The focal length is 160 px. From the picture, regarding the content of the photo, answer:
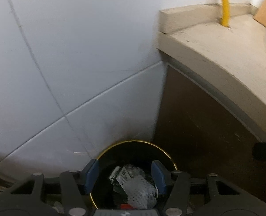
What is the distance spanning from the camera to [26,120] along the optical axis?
0.201 metres

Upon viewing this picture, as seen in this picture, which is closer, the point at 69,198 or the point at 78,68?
the point at 69,198

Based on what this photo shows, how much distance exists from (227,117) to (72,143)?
0.305m

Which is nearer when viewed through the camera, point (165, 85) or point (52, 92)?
point (52, 92)

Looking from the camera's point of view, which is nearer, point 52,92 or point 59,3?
point 59,3

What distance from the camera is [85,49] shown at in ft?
0.665

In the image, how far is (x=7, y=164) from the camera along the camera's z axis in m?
0.213

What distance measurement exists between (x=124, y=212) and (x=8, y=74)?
18.5 cm

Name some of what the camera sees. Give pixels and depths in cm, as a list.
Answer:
- beige speckled stone counter [223, 54]: 23.3 cm
- yellow pipe [224, 1]: 27.2 cm

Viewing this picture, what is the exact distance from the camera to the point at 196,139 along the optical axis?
38.4 cm

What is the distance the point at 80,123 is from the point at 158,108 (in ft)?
0.792

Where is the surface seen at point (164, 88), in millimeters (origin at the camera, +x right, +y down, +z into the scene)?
(76, -49, 394)

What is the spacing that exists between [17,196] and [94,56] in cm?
20.1

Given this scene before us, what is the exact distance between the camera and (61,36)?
6.57 inches

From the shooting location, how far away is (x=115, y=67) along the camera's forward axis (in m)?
0.262

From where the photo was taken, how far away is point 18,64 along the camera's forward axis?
14.9 centimetres

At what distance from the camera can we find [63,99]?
230 mm

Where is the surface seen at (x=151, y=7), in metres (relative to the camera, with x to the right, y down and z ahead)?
(0.031, -0.158, 0.223)
